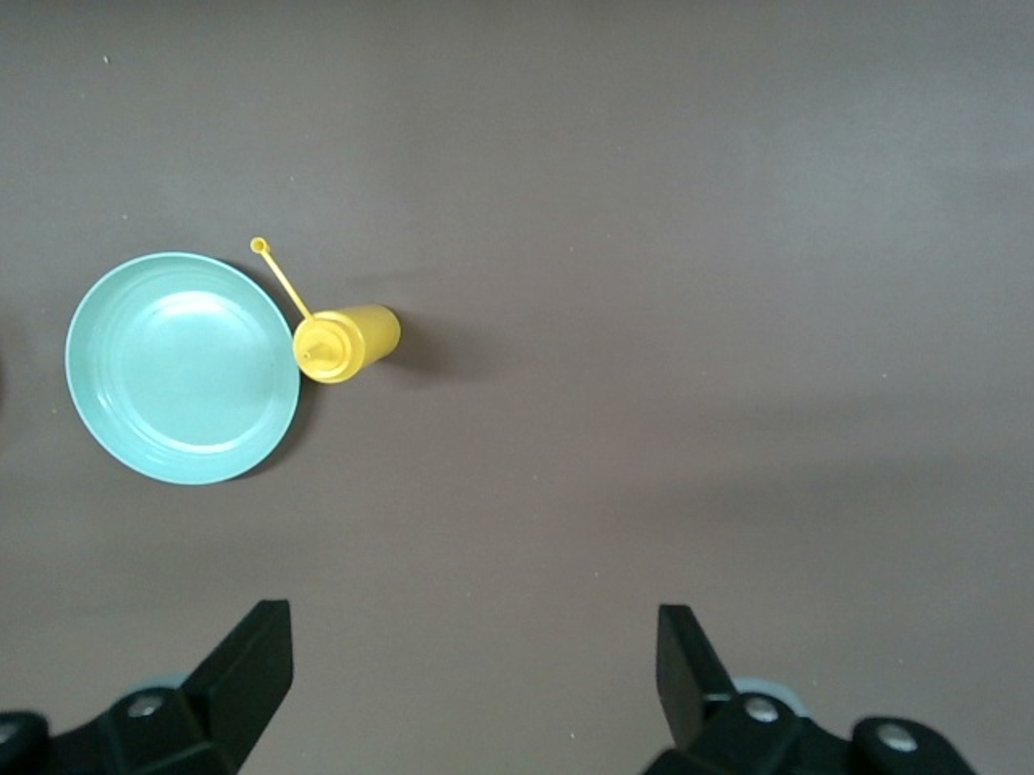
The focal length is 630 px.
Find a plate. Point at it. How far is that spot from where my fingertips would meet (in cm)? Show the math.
Where the fingertips would meet: pixel (480, 618), depth ≈ 16.4 cm
Plate: pixel (184, 383), depth ≈ 54.4 cm
Forward = object depth − fingertip depth = 54.4 − 16.4 = 38.0 cm
Right of the fingertips ≈ -28.4 cm
Down from the fingertips ≈ -6.6 cm
Straight-line distance = √(forward² + right² + down²) = √(38.0² + (-28.4)² + (-6.6)²) = 47.9 cm
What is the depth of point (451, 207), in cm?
52.6
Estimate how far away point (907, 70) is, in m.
0.51
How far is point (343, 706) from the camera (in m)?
0.60
